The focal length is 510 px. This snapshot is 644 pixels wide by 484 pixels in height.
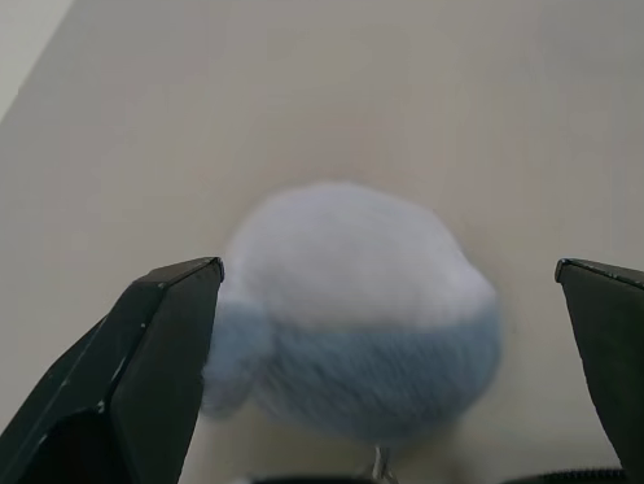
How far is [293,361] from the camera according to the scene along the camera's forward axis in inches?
4.30

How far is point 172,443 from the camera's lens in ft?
0.24

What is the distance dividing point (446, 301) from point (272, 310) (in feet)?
0.14

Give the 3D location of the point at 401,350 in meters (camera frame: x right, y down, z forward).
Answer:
(0.018, 0.025, 0.116)

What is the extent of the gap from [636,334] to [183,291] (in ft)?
0.23

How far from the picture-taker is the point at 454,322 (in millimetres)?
120

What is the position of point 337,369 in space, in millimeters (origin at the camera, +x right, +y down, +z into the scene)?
(3, 28, 113)

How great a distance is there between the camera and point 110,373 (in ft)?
0.21

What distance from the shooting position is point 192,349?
8.5 centimetres

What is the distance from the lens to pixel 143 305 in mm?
74

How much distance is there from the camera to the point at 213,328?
0.10 meters

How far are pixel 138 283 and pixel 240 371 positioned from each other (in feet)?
0.11

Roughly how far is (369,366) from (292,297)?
2.4 cm

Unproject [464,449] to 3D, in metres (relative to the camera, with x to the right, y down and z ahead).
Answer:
(0.034, 0.050, 0.121)

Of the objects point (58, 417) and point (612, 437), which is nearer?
point (58, 417)

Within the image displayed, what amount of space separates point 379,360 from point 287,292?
26mm

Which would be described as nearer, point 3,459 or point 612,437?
point 3,459

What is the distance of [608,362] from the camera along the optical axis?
0.274 ft

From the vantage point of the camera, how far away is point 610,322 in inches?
3.26
